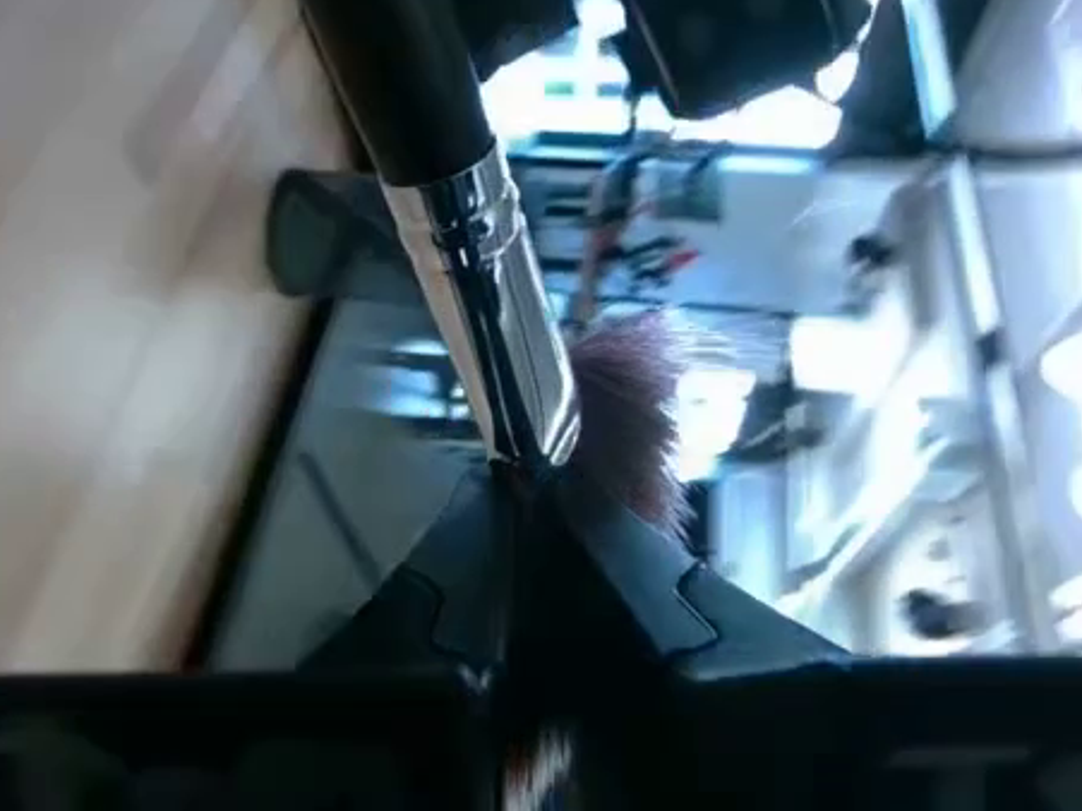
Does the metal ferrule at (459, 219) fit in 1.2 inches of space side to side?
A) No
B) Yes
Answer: B
